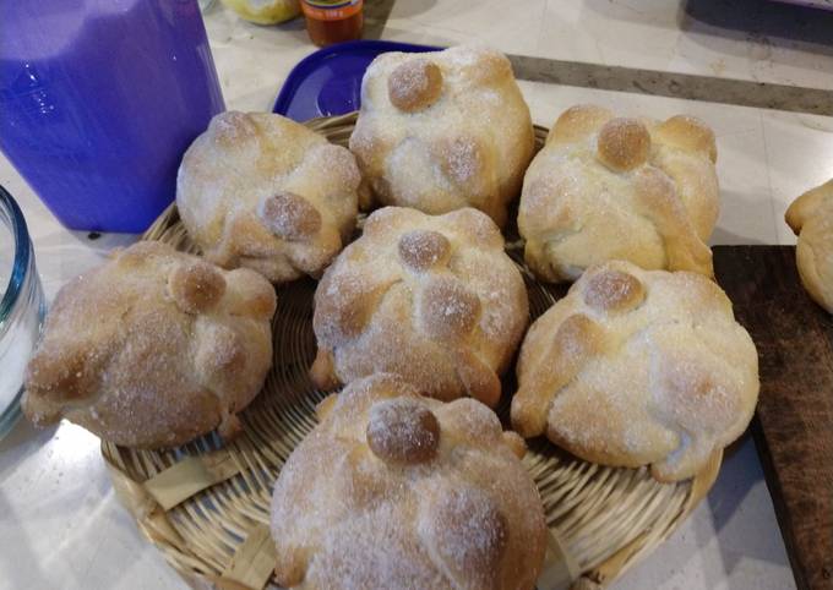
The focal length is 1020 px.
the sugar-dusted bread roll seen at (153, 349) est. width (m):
0.108
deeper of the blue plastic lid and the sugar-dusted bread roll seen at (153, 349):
blue plastic lid
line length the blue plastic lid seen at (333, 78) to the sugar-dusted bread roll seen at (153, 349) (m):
0.249
